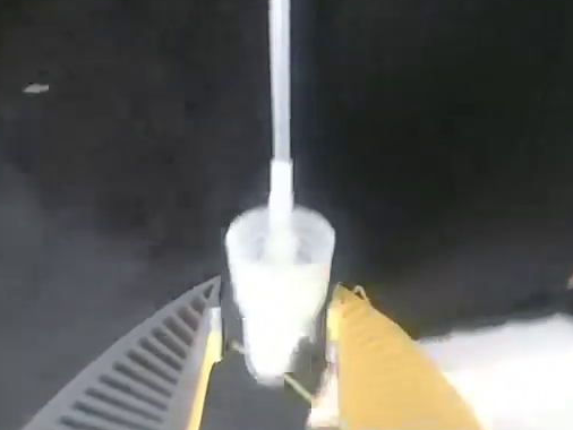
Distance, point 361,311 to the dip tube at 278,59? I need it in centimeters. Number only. 6.0
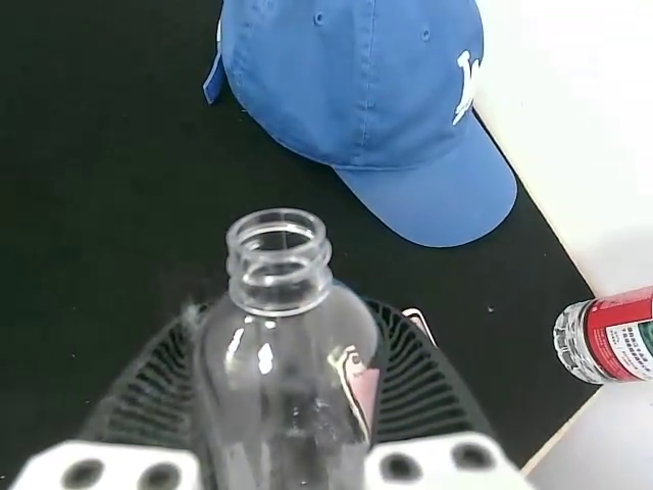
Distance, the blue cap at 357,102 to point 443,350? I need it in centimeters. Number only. 17.5
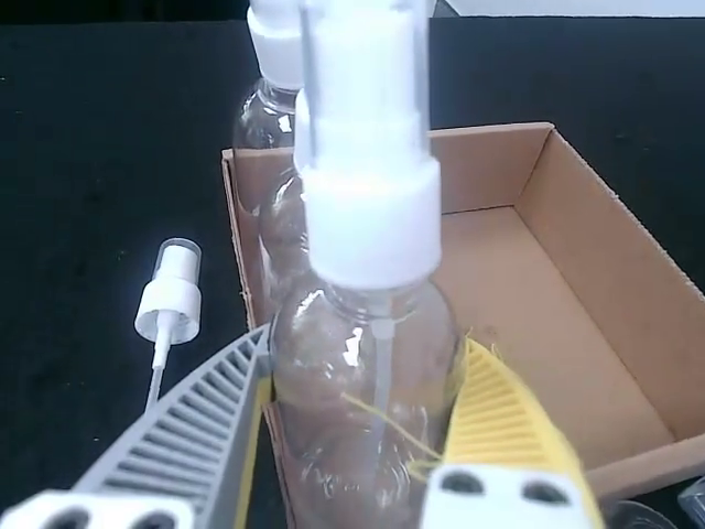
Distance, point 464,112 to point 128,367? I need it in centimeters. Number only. 26.4
